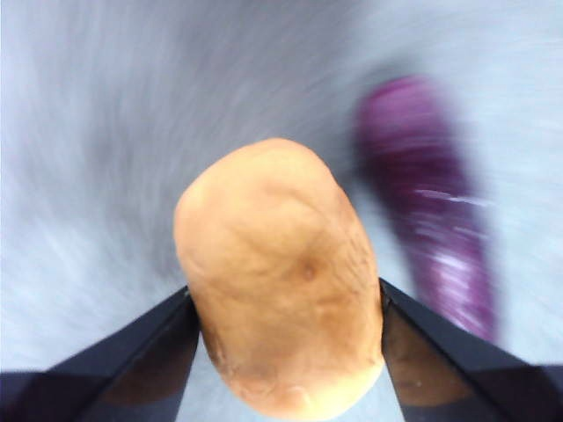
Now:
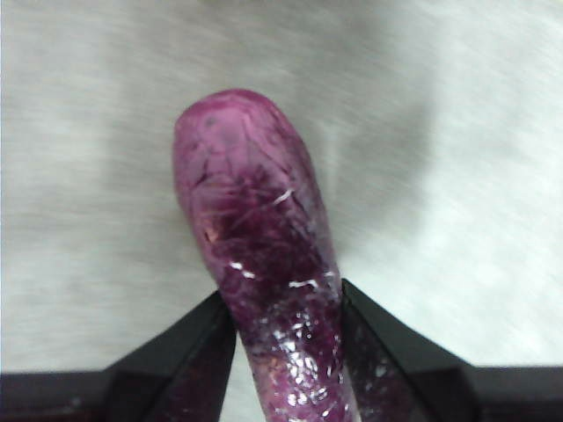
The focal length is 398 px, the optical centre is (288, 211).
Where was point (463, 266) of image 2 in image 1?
[540, 240]
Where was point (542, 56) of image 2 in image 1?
out of view
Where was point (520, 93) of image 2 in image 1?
out of view
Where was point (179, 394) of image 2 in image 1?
on the gripper
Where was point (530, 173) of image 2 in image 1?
out of view
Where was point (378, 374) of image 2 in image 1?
on the gripper
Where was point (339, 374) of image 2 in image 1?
moved
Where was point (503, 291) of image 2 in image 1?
out of view
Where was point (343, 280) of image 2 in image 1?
on the gripper
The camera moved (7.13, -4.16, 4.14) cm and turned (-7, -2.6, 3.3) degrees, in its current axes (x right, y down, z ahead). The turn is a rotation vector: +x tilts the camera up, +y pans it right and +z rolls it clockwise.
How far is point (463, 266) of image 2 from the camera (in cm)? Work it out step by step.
In image 1: (540, 240)
Lens distortion: small
With the camera's turn undone = (540, 240) rotated by (7, 2.6, -3.3) degrees = (566, 176)
Shift in x = 566 − 463 = 103 px
Pixels from centre = 566 − 288 = 278 px
Depth = (focal length × move right − pixels from centre × move ahead) ÷ shift = (398 × 7.13 − 278 × 4.14) ÷ 103 = (2837.74 − 1150.92) ÷ 103 = 1686.82 ÷ 103 = 16.4 cm
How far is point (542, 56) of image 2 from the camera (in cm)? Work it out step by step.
In image 1: out of view, so can't triangulate
Depth by eye ≈ 15.3 cm
